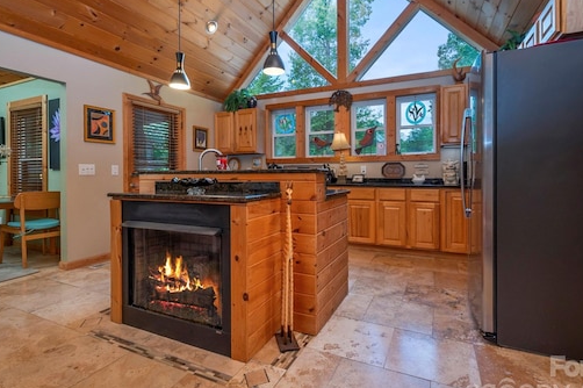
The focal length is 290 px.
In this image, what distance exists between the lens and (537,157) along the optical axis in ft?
5.51

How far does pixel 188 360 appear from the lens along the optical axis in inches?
69.9

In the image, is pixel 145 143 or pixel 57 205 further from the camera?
pixel 145 143

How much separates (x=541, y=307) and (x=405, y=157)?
2.84m

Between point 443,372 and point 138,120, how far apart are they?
4.47 metres

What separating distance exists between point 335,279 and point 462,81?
11.0 ft

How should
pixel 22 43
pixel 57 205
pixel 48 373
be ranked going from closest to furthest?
pixel 48 373
pixel 22 43
pixel 57 205

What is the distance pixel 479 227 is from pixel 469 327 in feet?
2.35

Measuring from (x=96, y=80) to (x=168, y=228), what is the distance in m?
2.91

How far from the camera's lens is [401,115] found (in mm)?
4348

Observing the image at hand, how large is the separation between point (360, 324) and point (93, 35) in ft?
13.5

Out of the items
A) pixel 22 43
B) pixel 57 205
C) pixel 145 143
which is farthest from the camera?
pixel 145 143

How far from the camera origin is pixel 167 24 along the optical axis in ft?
12.3

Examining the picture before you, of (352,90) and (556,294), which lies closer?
(556,294)

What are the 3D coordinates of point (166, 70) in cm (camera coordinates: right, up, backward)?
(-185, 186, -434)

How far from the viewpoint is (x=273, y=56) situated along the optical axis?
2.72 metres

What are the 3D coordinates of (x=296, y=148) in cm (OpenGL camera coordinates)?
(10, 82, -511)

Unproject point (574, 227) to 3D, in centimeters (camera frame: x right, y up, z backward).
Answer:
(160, -18, -164)

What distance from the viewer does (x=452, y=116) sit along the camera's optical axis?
12.5ft

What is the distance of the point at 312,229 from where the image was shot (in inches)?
78.5

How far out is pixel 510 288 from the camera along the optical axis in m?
1.79

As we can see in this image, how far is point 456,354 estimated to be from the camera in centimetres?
177

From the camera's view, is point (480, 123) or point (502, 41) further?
point (502, 41)
